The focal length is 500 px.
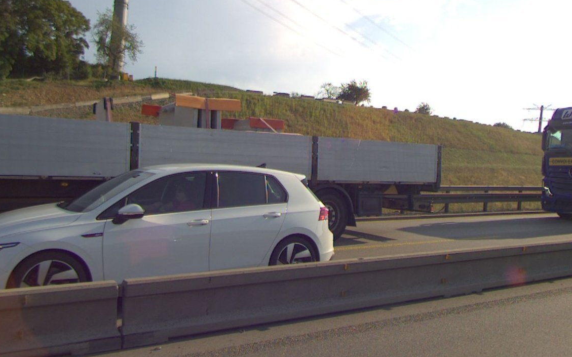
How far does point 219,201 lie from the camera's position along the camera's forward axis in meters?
5.70

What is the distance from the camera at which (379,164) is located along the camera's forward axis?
10349 mm

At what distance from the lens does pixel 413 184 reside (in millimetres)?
11234

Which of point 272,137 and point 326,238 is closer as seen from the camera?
point 326,238

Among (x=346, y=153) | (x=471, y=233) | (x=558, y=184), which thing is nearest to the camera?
(x=346, y=153)

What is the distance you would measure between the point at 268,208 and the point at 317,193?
779mm

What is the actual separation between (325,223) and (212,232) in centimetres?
149

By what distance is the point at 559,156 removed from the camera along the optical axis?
16263mm

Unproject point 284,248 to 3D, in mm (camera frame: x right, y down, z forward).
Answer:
(-23, 785, 5809)

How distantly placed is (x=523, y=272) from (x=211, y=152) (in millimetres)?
4992

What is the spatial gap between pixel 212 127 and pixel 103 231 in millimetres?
3866

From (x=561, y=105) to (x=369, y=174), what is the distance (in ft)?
33.0

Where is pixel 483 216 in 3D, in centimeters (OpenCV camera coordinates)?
(593, 110, 1503)

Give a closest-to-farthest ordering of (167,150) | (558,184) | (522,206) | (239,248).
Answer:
(239,248) < (167,150) < (558,184) < (522,206)

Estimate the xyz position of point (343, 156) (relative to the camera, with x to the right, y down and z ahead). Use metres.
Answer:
(1.12, -0.42, 9.84)

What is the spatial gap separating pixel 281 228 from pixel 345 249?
1039mm

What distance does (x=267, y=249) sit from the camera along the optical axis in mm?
5689

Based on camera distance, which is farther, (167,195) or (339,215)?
(339,215)

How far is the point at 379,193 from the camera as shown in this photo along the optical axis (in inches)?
495

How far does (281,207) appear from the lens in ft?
19.3

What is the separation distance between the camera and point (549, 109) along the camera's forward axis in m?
16.8

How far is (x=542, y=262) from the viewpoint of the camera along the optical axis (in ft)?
23.2
